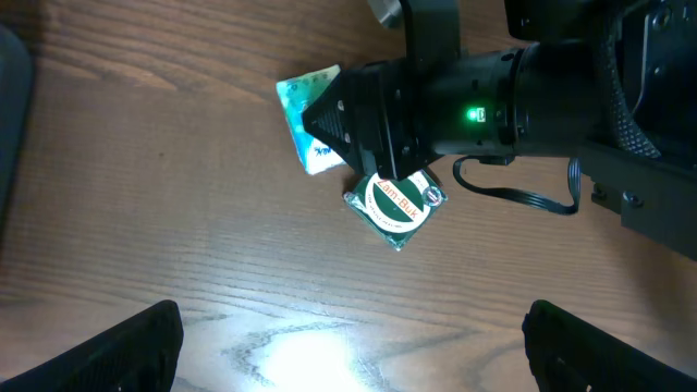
the teal packet at 395,205 ahead of fingertips along the tool axis = 7 in
the teal packet at 395,205 left-right relation to gripper = Right
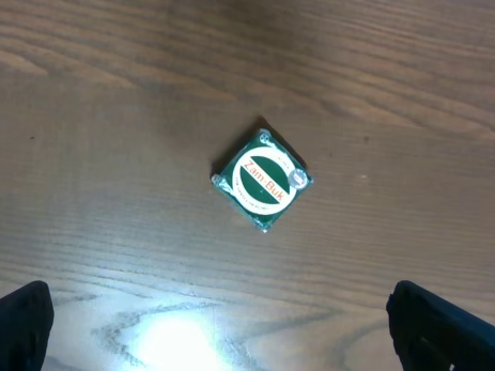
the green Zam-Buk tin at 264,179 ahead of fingertips along the tool axis = 7 in
the green Zam-Buk tin at 264,179 left-right relation to gripper = Right
